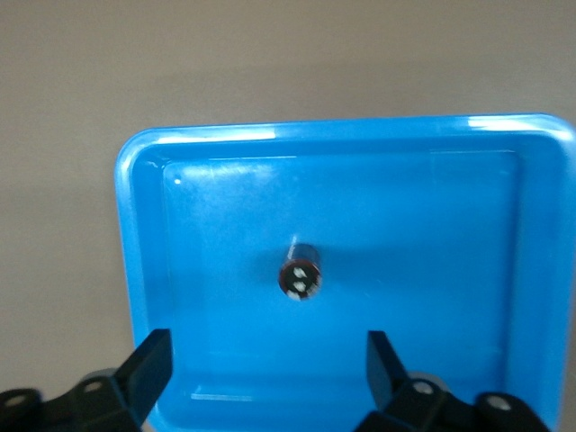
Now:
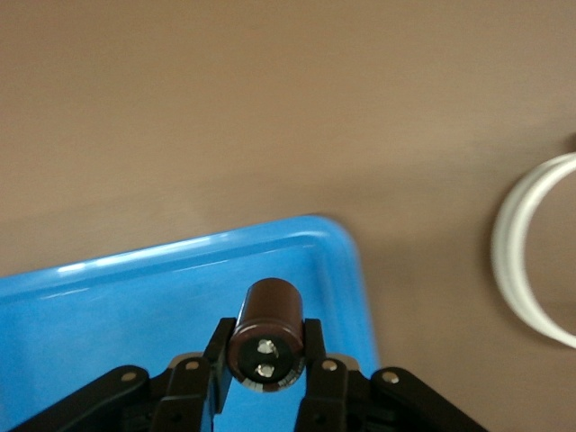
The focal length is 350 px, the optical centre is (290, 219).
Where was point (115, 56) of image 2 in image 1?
out of view
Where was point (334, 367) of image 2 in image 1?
on the gripper
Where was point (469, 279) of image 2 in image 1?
out of view
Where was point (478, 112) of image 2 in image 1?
out of view
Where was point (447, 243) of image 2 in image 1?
out of view
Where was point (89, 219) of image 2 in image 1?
[283, 83]
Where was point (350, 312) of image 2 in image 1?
[554, 227]
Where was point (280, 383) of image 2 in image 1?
moved
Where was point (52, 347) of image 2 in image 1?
[224, 210]
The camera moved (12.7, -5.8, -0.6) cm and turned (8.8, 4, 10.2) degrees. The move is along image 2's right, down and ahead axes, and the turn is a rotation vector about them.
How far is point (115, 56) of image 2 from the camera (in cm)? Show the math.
Same point in image 1: out of view, so can't triangulate
Depth by eye ≈ 28.4 cm
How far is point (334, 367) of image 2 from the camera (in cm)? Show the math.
Same point in image 1: it moves with the camera, so can't triangulate
Depth by eye ≈ 11.7 cm
